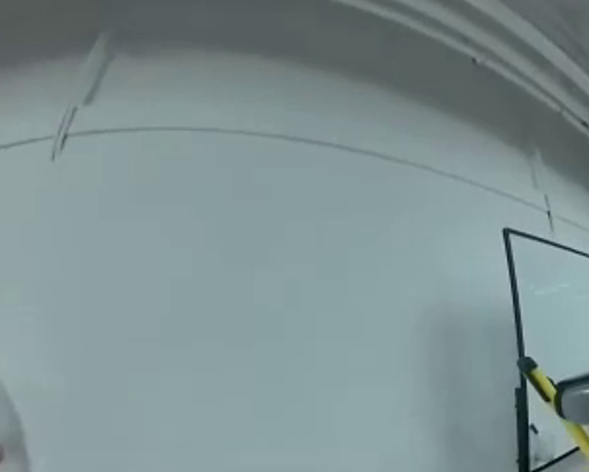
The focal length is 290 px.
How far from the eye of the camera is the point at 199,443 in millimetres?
726

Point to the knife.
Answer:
(552, 410)

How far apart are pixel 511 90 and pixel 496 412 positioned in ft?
7.794

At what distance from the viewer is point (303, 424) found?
788 millimetres

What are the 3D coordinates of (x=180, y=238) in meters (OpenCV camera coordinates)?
(-0.361, -0.002, 0.982)

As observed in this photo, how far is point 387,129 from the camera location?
4.498 feet

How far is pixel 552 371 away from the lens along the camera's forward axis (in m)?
0.687

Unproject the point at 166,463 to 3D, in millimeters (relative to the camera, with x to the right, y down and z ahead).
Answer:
(-417, 603, 688)

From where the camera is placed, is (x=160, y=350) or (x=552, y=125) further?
(x=552, y=125)

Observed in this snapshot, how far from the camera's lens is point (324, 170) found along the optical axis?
119.4 centimetres

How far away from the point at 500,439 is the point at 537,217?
132.5cm

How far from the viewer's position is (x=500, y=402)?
0.907 meters

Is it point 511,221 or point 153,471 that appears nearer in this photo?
point 153,471

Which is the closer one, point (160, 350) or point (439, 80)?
point (160, 350)

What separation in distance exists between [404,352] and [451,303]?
0.315 metres

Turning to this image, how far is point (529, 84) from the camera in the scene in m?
1.335

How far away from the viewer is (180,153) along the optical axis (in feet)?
3.652

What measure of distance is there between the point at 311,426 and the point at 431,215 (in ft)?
3.247
